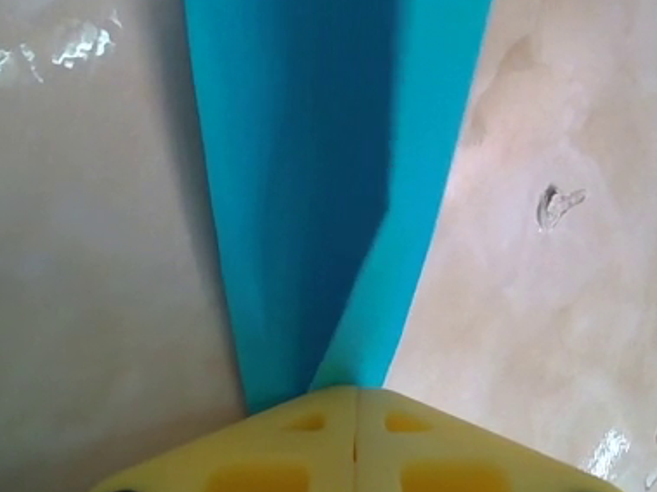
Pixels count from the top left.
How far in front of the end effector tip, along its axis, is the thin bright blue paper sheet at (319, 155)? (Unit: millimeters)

7 millimeters

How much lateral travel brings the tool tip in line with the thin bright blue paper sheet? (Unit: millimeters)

5 millimeters left

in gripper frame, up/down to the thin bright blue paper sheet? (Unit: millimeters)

37 millimeters up

